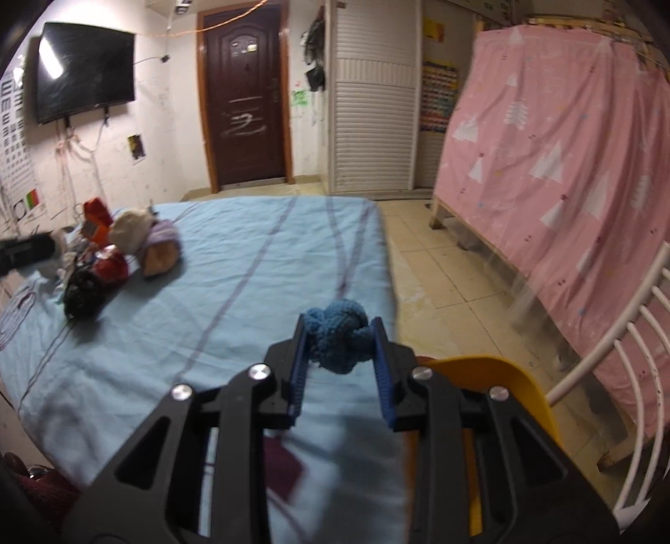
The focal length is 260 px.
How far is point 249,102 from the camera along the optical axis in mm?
2078

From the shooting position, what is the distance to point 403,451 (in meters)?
0.103

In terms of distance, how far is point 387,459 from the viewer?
0.322ft

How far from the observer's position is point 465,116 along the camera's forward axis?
50.05 inches

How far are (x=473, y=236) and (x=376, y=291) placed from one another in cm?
152.1

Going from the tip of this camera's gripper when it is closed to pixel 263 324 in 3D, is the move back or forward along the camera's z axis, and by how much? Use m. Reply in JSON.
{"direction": "forward", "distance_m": 0.041}

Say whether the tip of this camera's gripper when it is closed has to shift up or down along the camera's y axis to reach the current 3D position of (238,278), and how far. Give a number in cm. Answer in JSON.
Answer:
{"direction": "up", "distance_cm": 2.4}

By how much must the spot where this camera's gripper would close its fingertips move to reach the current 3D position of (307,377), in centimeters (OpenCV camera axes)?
(-1.9, 2.9, 0.8)

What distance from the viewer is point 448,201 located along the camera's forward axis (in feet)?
5.010

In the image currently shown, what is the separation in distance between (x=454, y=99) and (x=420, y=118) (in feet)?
1.384

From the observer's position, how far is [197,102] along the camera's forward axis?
185.9cm

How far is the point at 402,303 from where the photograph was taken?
1.225 metres

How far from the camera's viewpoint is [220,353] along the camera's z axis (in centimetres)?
14.7

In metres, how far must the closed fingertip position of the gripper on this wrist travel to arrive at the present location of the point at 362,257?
0.112

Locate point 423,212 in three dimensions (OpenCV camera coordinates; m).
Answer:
(0.693, -0.421, 2.022)

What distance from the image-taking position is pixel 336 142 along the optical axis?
6.099 ft

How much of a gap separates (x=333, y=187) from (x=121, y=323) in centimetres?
206.3

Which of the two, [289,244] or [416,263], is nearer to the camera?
[289,244]

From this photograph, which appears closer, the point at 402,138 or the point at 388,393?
the point at 388,393

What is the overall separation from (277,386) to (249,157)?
2.745 metres

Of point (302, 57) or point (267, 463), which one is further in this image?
point (302, 57)

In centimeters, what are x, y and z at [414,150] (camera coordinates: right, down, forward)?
(63.6, -97.2, 198.9)

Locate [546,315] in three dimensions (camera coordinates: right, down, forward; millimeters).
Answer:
(903, 226, 841)

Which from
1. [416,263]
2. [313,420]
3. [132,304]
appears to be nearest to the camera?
[313,420]

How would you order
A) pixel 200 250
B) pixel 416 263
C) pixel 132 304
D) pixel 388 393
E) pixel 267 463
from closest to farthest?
pixel 388 393
pixel 267 463
pixel 132 304
pixel 200 250
pixel 416 263

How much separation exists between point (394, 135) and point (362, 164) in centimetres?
36.4

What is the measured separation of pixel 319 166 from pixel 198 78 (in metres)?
1.588
